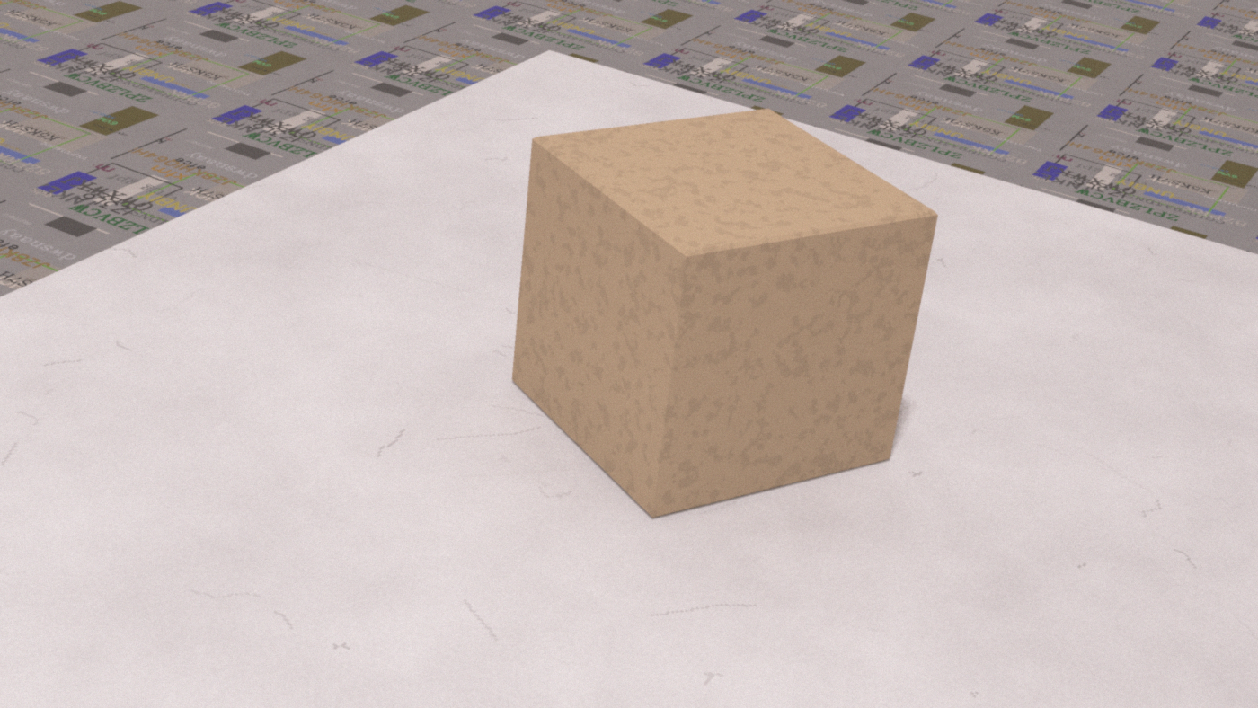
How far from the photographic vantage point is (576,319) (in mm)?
408

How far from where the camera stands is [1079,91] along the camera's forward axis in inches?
123.46

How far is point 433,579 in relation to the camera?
0.367 metres

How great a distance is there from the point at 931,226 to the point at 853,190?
0.73 inches

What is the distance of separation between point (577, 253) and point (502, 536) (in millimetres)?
64

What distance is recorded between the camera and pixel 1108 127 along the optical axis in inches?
117.74

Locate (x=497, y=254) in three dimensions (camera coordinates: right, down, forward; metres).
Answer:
(-0.036, -0.027, 0.502)

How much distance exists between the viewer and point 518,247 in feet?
1.666

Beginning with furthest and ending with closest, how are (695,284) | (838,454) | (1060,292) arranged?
(1060,292) > (838,454) > (695,284)

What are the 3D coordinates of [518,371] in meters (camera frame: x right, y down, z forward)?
(-0.026, 0.004, 0.436)

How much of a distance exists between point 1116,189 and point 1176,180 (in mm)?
124

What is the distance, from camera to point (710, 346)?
0.380m

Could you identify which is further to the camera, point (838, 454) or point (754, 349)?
point (838, 454)

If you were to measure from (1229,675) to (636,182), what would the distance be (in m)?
0.156

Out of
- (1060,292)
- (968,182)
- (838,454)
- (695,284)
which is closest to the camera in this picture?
(695,284)

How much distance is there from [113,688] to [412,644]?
55mm

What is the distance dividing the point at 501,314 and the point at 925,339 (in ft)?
0.363

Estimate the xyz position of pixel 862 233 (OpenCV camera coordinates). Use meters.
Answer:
(0.049, -0.025, 0.388)

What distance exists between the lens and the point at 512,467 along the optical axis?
40.7cm

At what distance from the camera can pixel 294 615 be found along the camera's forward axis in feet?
1.155

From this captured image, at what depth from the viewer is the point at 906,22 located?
11.082 ft

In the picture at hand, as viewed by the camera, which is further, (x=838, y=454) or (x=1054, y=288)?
(x=1054, y=288)

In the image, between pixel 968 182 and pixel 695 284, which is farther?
pixel 968 182
